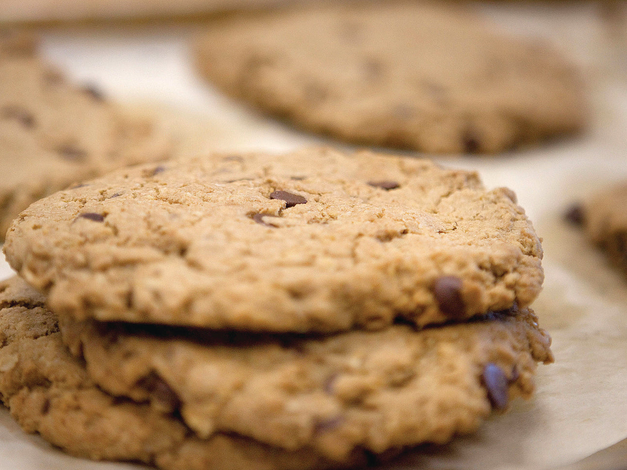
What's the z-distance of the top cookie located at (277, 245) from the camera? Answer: 15.1 centimetres.
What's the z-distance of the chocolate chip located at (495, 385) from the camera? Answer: 14.8 centimetres.
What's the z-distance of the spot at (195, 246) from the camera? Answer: 14.8 centimetres.
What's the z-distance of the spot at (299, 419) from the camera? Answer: 13.7 centimetres.
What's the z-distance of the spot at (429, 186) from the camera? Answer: 18.8 centimetres.
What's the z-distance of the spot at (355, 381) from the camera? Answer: 14.1 centimetres.
